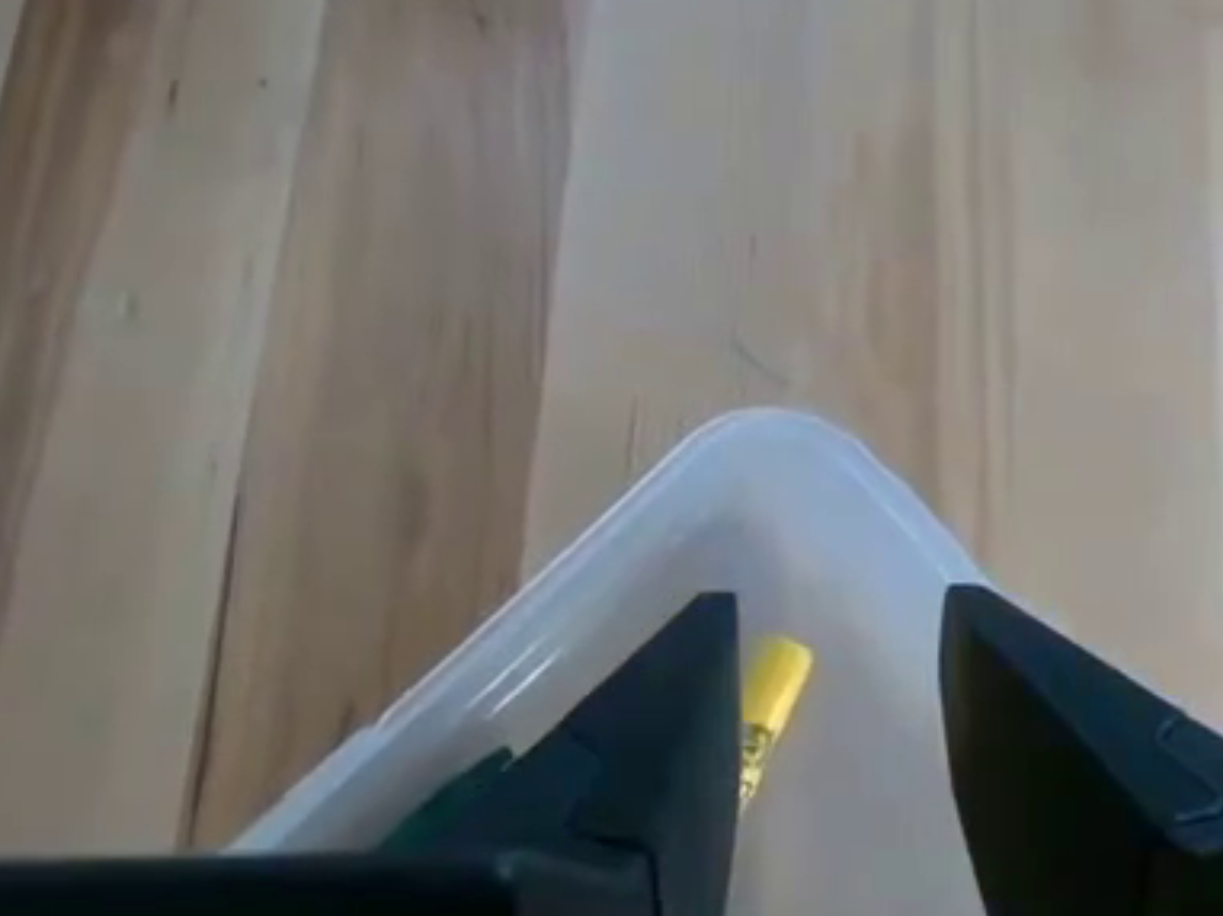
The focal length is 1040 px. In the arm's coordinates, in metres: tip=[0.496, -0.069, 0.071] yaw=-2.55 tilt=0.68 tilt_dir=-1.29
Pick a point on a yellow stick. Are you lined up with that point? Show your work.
Yellow stick: at (773, 706)
Where the gripper would land, going straight down: (702, 675)
Offset right in the picture ≈ 0.011 m
Offset up in the picture ≈ -0.005 m
Picture right, in the arm's axes = (cos(yaw), sin(yaw)) = (cos(-2.55), sin(-2.55)) = (-0.830, -0.558)
Picture up, in the arm's axes = (-sin(yaw), cos(yaw)) = (0.558, -0.830)
Move = offset right × picture right + offset up × picture up = 0.011 × (-0.830, -0.558) + (-0.005) × (0.558, -0.830) = (-0.012, -0.002) m
New position = tip + move = (0.496, -0.069) + (-0.012, -0.002) = (0.484, -0.071) m
Distance to move = √((-0.012)² + (-0.002)²) = 0.012 m
Lined up (within 0.02 m)? 0.012 < 0.02, so yes
